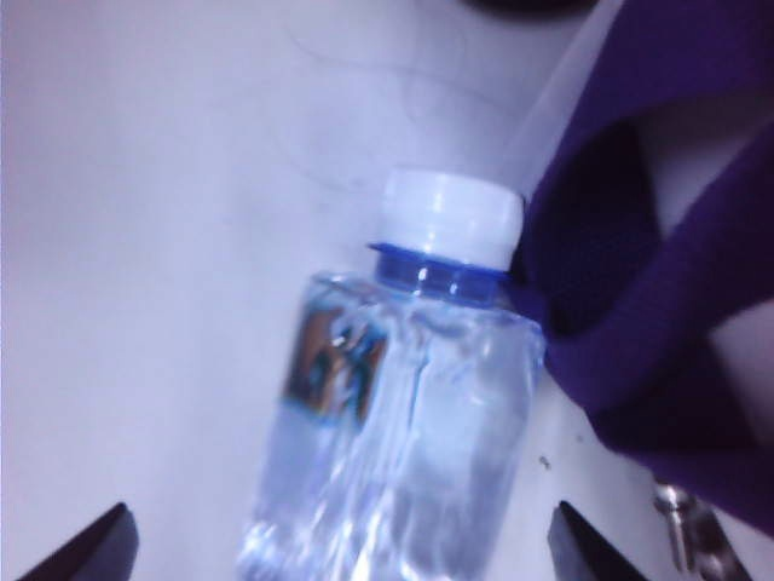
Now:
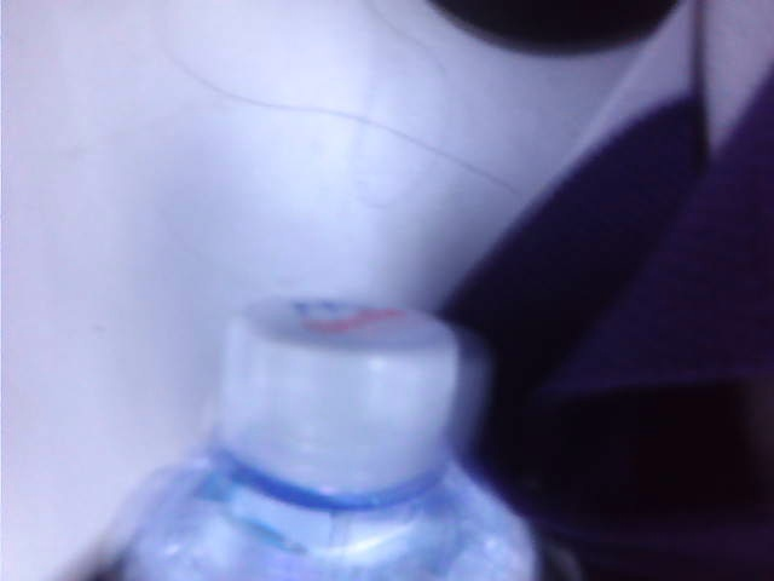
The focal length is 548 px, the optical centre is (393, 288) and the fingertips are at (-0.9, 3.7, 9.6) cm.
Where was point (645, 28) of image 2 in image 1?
[584, 6]
